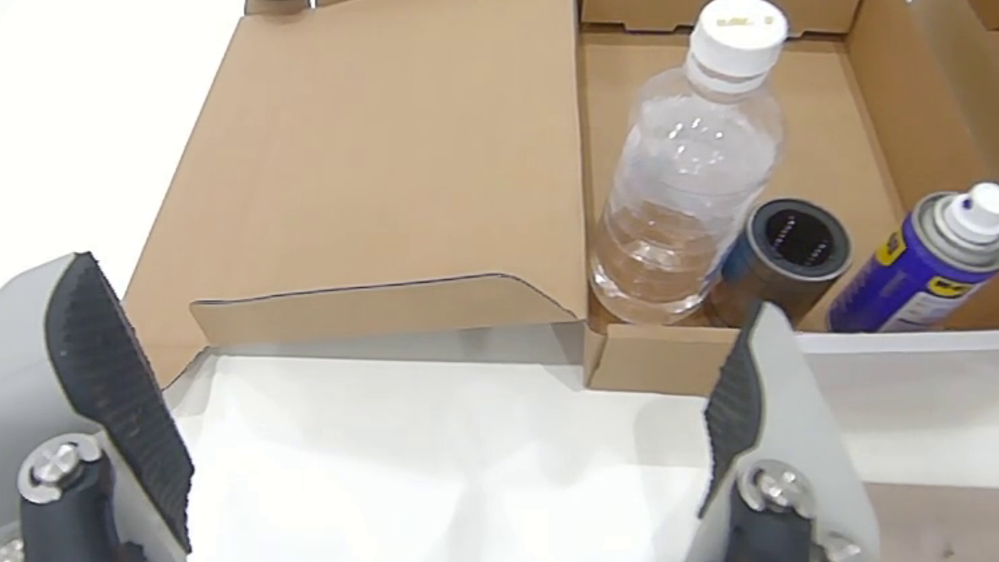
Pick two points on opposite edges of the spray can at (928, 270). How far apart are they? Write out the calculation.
True size ≈ 4.6 cm
Edge pixels: (892, 234), (963, 305)
Size in the image = sqrt((963 - 892)^2 + (305 - 234)^2) = 100 px
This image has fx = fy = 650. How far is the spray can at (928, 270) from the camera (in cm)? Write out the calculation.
Distance from the camera = focal length * true size / size in the image = 650 * 4.6 / 100 = 29.9 cm
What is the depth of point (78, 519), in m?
0.08
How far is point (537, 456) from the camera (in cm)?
33.0
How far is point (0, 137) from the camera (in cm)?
47.1
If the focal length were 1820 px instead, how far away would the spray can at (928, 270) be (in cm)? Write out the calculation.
Distance from the camera = focal length * true size / size in the image = 1820 * 4.6 / 100 = 83.7 cm
